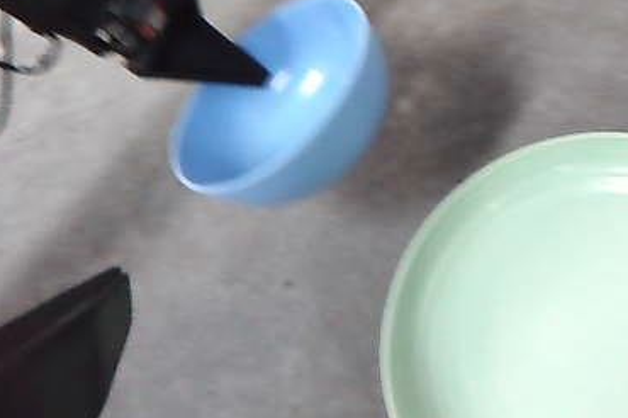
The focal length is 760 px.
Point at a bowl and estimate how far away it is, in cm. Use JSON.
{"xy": [240, 150], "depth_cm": 47.2}
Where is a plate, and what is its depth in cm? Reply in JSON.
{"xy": [545, 381], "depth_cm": 35.9}
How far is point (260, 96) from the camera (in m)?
0.48
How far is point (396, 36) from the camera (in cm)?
53.8
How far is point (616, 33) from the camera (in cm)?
45.7
